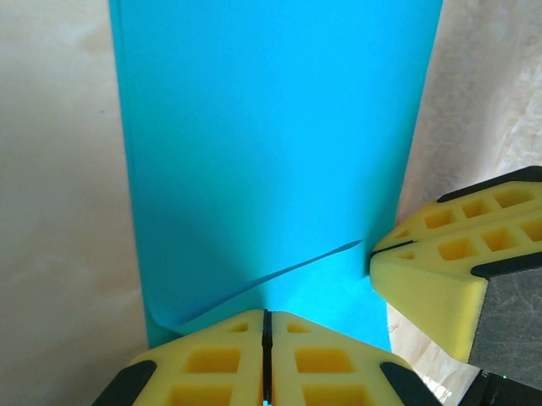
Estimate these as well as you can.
- I need the actual distance from pixel 535,157 to pixel 422,183, not the on-screen one. I need it in cm.
- about 19.2 cm
- In this image, which is closer: pixel 283,331 or pixel 535,157?
- pixel 283,331
- is pixel 509,282 further away than 6 cm from cam
True or false?
- true
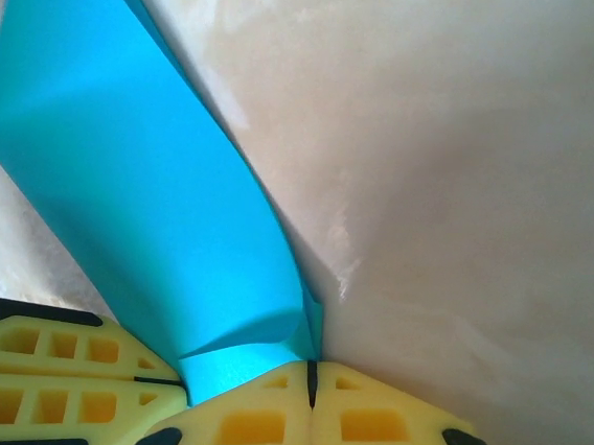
- I need the actual distance from pixel 281,373 to pixel 81,282, not the on-screen one. I need it in cm.
- about 11.8 cm
- In this image, which is closer: pixel 42,174 or pixel 281,373?
- pixel 281,373
- is pixel 265,114 further away than 20 cm from cam
True or false?
- false
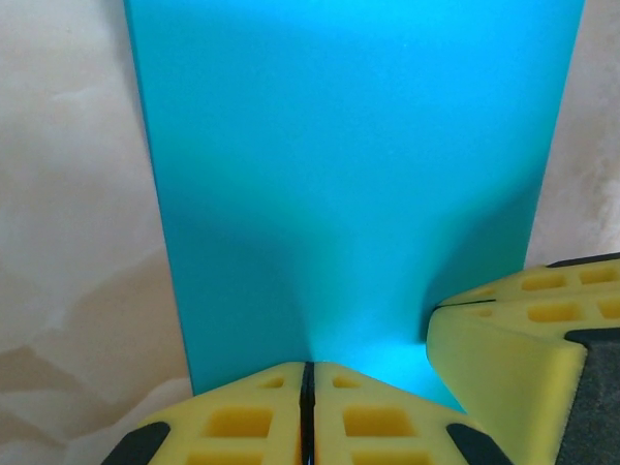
- I need the actual distance from pixel 88,262 to pixel 211,403, not the on-screen one. I need it in cm.
- about 3.2 cm
- In this image, which is closer: pixel 211,403 or pixel 474,209?
- pixel 211,403
- is pixel 451,100 further away than 20 cm from cam
True or false?
- false
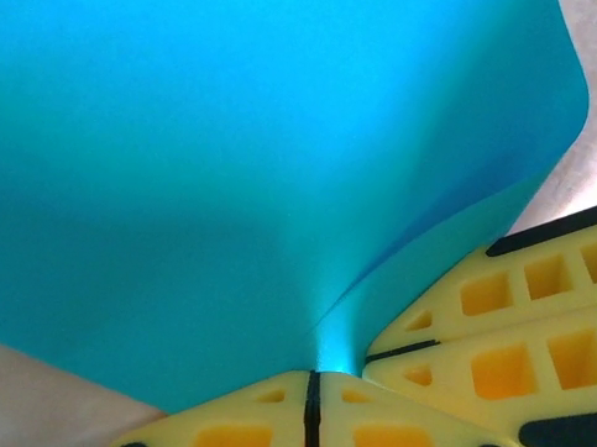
- I need the actual distance from pixel 537,188 to pixel 519,241, not the on-screen one. I need it in cm.
- about 3.0 cm
- In this image, which is closer: pixel 396,233 or pixel 537,188?
- pixel 396,233
- is pixel 483,100 further away than 14 cm from cam
True or false?
- false
